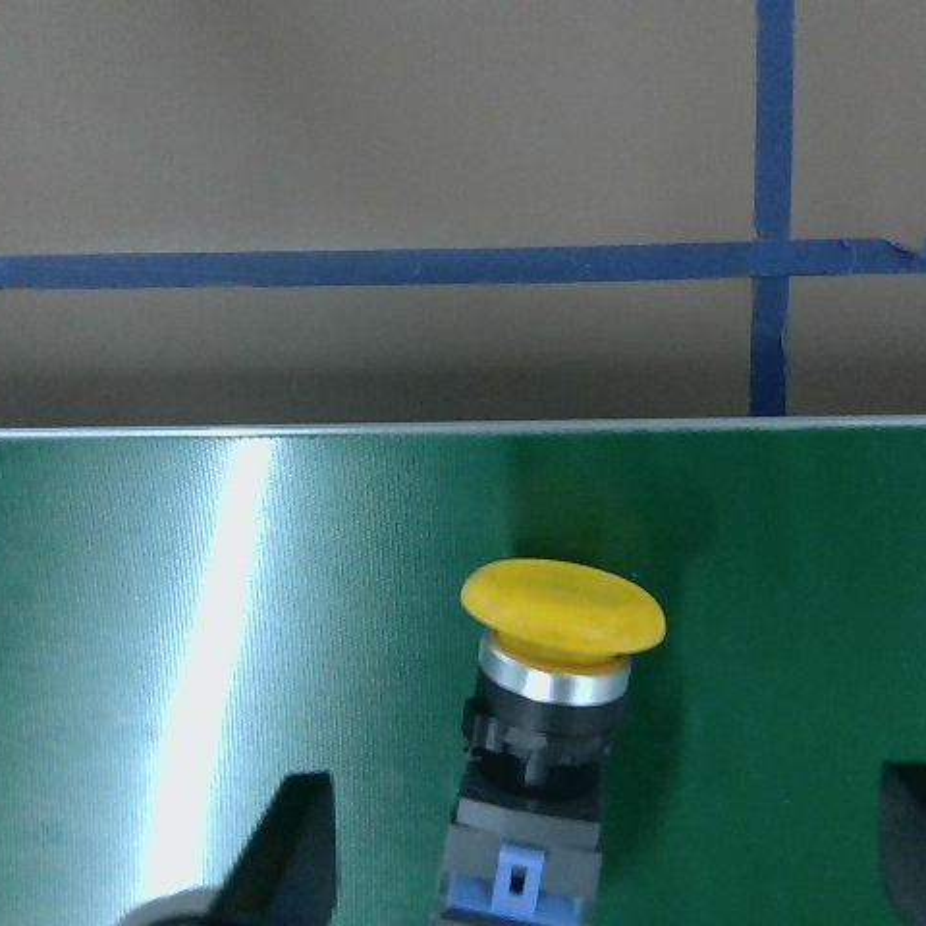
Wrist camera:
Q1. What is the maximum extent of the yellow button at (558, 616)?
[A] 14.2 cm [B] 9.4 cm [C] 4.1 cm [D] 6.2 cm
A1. [C]

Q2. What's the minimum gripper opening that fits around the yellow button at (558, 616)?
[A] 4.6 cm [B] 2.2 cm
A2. [B]

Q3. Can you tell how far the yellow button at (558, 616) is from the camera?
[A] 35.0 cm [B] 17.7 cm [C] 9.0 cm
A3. [B]

